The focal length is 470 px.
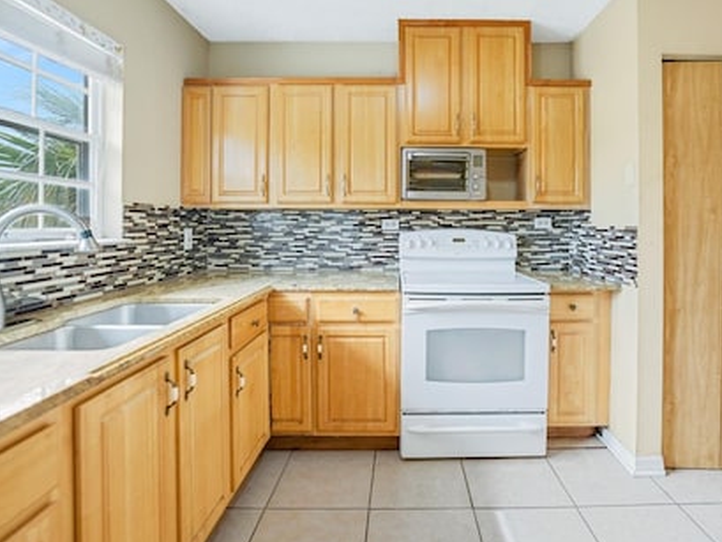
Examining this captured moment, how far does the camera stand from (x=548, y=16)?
246 cm

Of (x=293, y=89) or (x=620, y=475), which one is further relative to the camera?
(x=293, y=89)

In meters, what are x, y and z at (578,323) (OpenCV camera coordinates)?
(1.19, 0.28, 2.45)

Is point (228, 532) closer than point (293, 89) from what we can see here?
Yes

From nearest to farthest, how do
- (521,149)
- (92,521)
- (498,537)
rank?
(92,521) → (498,537) → (521,149)

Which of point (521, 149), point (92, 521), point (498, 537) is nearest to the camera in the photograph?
point (92, 521)

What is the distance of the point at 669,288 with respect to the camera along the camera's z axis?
2.12 metres

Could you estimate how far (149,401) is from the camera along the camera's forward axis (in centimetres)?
137

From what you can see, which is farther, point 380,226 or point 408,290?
point 380,226

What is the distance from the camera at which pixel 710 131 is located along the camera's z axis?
202 cm

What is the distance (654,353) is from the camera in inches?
84.1

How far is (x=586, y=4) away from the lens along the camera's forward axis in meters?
2.29

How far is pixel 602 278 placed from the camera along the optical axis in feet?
8.28

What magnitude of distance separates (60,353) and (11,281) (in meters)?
0.65

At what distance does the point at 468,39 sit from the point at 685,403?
2249 millimetres

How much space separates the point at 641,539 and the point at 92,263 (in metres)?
2.49

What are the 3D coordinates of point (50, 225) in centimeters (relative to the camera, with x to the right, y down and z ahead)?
(-126, -20, 205)

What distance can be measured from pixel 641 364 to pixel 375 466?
1.40 m

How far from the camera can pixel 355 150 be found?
2763mm

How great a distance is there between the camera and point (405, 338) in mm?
2414

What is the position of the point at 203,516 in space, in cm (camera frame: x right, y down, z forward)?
(-53, 84, 176)

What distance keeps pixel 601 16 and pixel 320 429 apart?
2.73 m

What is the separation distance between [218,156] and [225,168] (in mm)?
84
